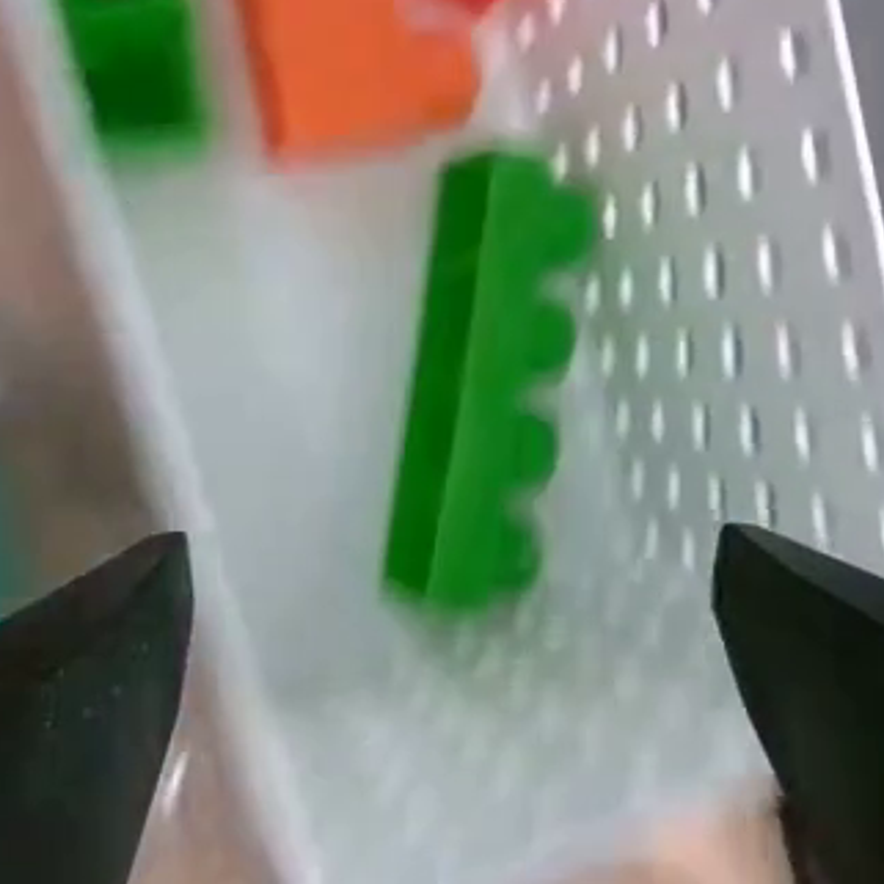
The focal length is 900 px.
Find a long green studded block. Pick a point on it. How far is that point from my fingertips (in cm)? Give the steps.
Where the fingertips would meet: pixel (478, 582), depth ≈ 10.9 cm
Long green studded block: pixel (513, 238), depth ≈ 24.3 cm
Forward = object depth - fingertip depth = 24.3 - 10.9 = 13.4 cm
Right of the fingertips ≈ 2.3 cm
Down from the fingertips ≈ -7.0 cm
Distance = √(forward² + right² + down²) = √(13.4² + 2.3² + (-7.0)²) = 15.3 cm
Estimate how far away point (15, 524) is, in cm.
24.4
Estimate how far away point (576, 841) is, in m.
0.159
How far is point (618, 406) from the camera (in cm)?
27.6
